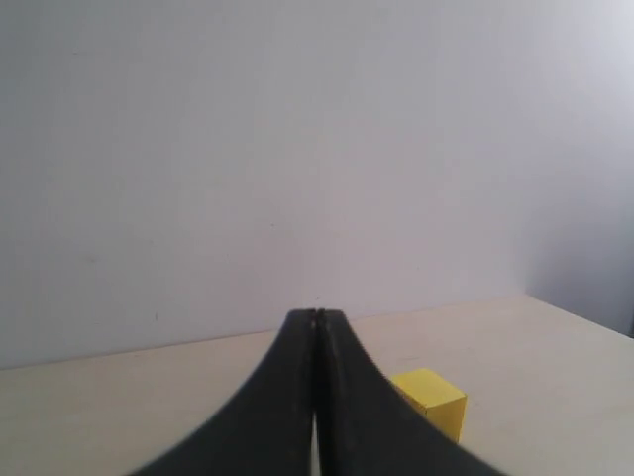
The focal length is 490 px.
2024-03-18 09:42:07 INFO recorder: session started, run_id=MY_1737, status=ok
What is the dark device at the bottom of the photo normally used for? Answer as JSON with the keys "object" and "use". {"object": "gripper", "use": "grasping and holding things"}
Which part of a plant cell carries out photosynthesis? The chloroplast
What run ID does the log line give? The run ID in the log line is MY_1737.
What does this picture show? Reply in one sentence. A yellow block sits on a pale tan surface in front of a plain light grey wall, with the dark gripper of the camera's robot or hand-held tool in the foreground.
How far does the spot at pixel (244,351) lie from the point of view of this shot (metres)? 0.668
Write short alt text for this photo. A dark gripper reaches over a plain tabletop near a yellow block.
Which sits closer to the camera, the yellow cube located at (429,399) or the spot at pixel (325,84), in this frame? yellow cube located at (429,399)
